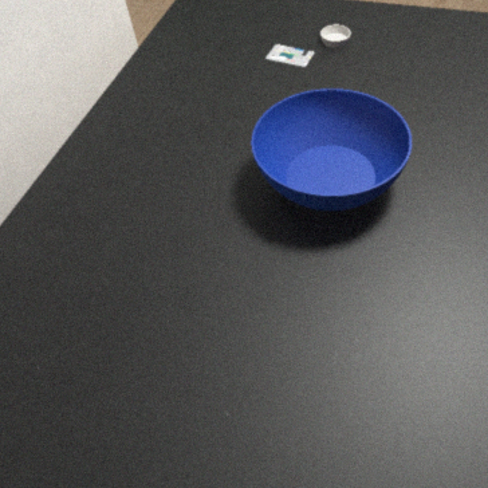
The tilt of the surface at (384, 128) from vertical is 27 deg.
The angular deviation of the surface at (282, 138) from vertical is 35 deg.
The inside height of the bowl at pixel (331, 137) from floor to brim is 8.1 cm.
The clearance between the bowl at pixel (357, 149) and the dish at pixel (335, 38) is 25.6 cm.
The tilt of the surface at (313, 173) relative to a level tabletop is 0 deg.
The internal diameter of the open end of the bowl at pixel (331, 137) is 23.3 cm.
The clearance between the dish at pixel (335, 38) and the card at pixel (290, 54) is 3.3 cm.
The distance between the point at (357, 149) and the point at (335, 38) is 34.7 cm.
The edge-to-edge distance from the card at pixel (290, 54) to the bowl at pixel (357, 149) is 20.5 cm.
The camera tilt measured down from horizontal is 51 deg.
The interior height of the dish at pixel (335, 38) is 1.6 cm.
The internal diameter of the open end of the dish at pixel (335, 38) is 5.8 cm.
